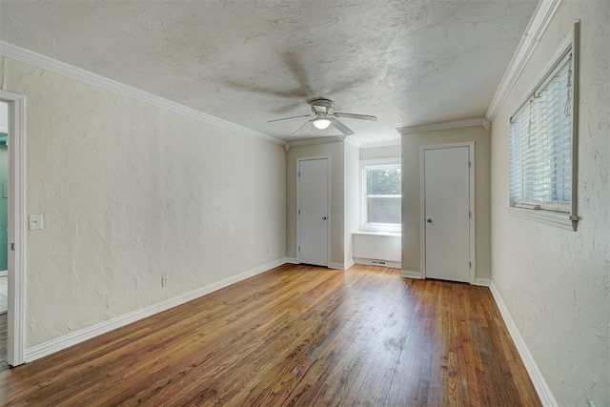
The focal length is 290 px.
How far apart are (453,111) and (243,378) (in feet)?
12.5

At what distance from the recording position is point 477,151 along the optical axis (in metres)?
4.16

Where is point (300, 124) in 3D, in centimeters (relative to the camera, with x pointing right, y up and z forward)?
(-6, 120, 432)

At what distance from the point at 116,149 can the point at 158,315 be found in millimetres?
1840

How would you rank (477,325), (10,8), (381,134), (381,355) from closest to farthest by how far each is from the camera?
(10,8)
(381,355)
(477,325)
(381,134)

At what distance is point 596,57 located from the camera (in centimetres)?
122

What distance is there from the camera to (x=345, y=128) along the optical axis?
3.53m

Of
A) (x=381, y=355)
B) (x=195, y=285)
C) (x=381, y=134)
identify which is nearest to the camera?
(x=381, y=355)

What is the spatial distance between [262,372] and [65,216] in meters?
2.14

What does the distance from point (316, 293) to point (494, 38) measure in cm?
326

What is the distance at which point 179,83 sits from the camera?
2.85 meters

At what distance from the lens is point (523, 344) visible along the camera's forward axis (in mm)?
2277

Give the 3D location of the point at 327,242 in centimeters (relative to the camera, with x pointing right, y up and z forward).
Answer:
(42, -73, 532)

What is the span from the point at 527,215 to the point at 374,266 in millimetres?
3371

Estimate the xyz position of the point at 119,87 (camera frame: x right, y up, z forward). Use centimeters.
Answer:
(-184, 116, 284)

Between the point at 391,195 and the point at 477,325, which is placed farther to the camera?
the point at 391,195

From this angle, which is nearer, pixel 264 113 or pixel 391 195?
pixel 264 113

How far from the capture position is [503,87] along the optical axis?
9.32 feet

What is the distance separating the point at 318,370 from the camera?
2150mm

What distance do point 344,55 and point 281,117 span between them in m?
1.82

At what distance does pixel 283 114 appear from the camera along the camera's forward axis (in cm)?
386

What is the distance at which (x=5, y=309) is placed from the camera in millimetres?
3254

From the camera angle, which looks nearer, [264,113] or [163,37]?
[163,37]
